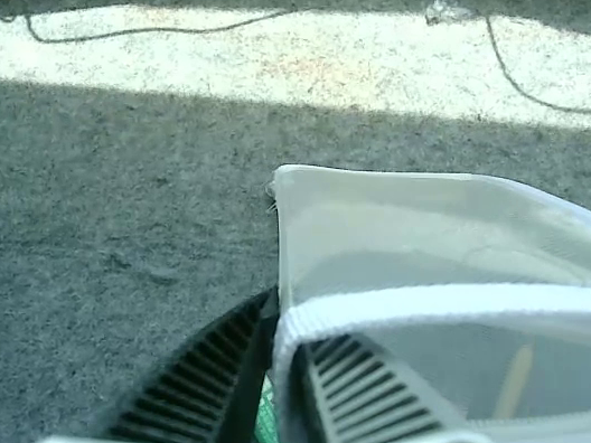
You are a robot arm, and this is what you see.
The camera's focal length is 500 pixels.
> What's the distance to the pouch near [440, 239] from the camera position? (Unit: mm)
around 272 mm
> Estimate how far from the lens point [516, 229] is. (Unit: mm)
around 270 mm
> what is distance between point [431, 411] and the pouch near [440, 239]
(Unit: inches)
around 7.7 in
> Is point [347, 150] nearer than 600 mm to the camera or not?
yep
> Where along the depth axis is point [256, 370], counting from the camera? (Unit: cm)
around 11.2 cm
